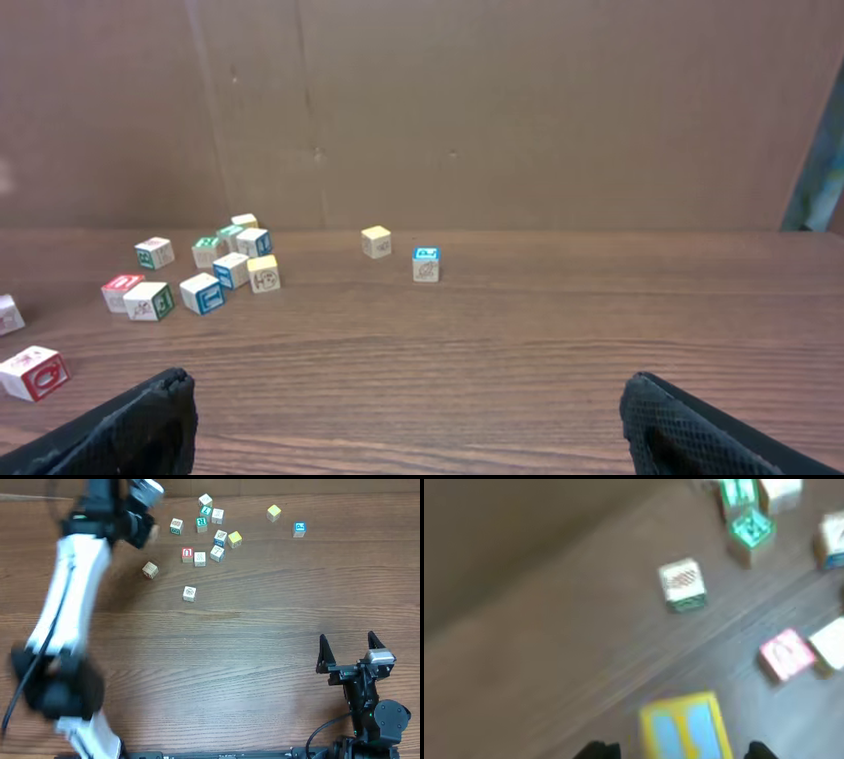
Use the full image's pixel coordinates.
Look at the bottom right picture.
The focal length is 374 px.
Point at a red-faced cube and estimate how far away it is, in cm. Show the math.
Position in the image: (787, 655)
Edge pixels: (774, 637), (796, 673)
Size in pixels = √((796 - 774)² + (673 - 637)²) = 42 px
True size ≈ 3.4 cm
Distance = focal length · true size / size in pixels = 374 · 3.4 / 42 = 30.3 cm
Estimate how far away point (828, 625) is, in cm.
29.2
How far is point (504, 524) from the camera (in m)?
0.326
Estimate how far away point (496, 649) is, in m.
0.372
